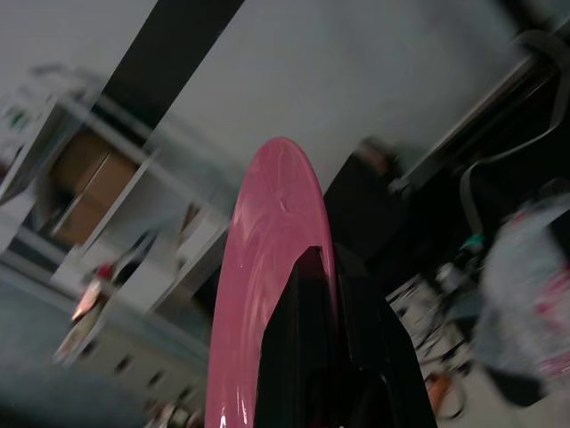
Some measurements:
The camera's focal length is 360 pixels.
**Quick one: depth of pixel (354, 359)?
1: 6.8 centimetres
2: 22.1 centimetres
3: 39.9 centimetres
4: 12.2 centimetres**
1

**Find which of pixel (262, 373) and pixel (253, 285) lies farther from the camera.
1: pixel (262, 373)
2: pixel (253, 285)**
2

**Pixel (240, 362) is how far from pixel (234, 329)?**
1.8 centimetres.

